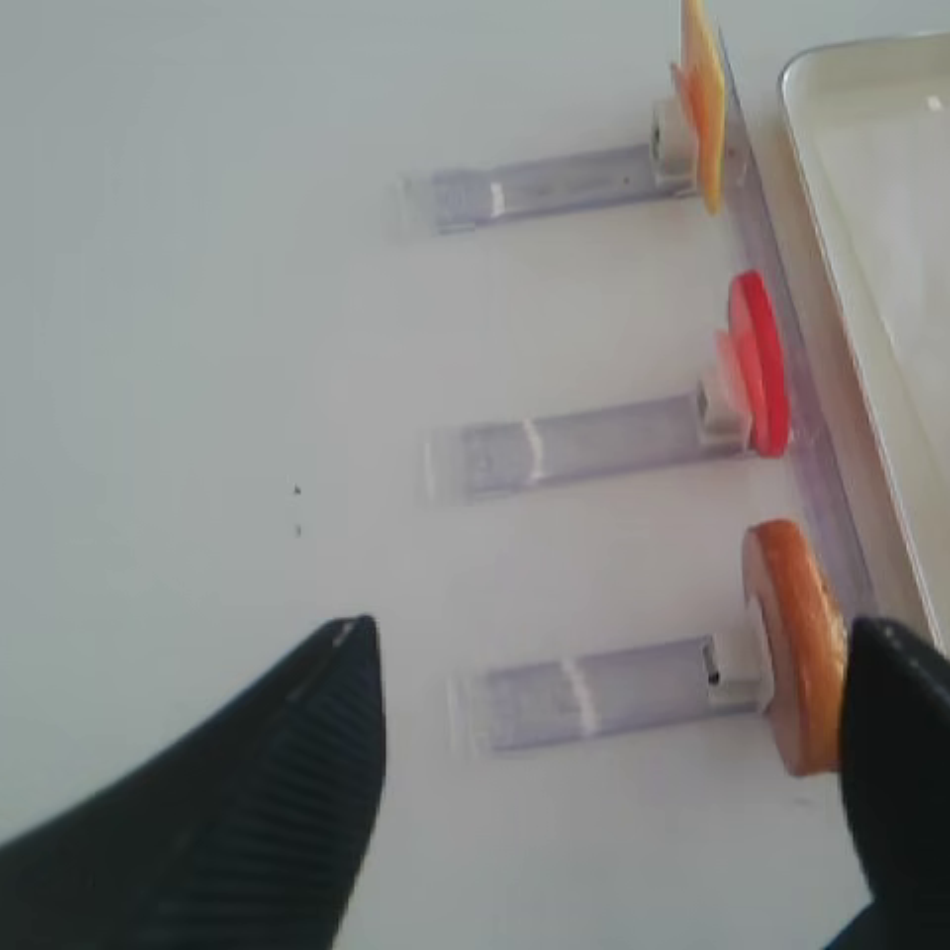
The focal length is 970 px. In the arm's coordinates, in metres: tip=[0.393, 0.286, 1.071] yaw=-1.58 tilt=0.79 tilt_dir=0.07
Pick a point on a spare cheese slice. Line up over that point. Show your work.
Spare cheese slice: at (701, 90)
Spot straight below the gripper: (658, 793)
Offset right in the picture ≈ 0.029 m
Offset up in the picture ≈ 0.296 m
Picture right, in the arm's axes = (cos(yaw), sin(yaw)) = (cos(-1.58), sin(-1.58)) = (-0.009, -1.000)
Picture up, in the arm's axes = (-sin(yaw), cos(yaw)) = (1.000, -0.009)
Move = offset right × picture right + offset up × picture up = 0.029 × (-0.009, -1.000) + 0.296 × (1.000, -0.009) = (0.296, -0.032) m
New position = tip + move = (0.393, 0.286) + (0.296, -0.032) = (0.689, 0.254) m
Length of the move = √(0.296² + (-0.032)²) = 0.298 m
Already lined up (within 0.02 m)? 0.298 ≥ 0.02, so no
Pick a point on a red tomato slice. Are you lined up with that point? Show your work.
Red tomato slice: at (760, 361)
Spot straight below the gripper: (658, 793)
Offset right in the picture ≈ 0.047 m
Offset up in the picture ≈ 0.157 m
Picture right, in the arm's axes = (cos(yaw), sin(yaw)) = (cos(-1.58), sin(-1.58)) = (-0.009, -1.000)
Picture up, in the arm's axes = (-sin(yaw), cos(yaw)) = (1.000, -0.009)
Move = offset right × picture right + offset up × picture up = 0.047 × (-0.009, -1.000) + 0.157 × (1.000, -0.009) = (0.157, -0.048) m
New position = tip + move = (0.393, 0.286) + (0.157, -0.048) = (0.550, 0.238) m
Length of the move = √(0.157² + (-0.048)²) = 0.164 m
Lined up (within 0.02 m)? 0.164 ≥ 0.02, so no
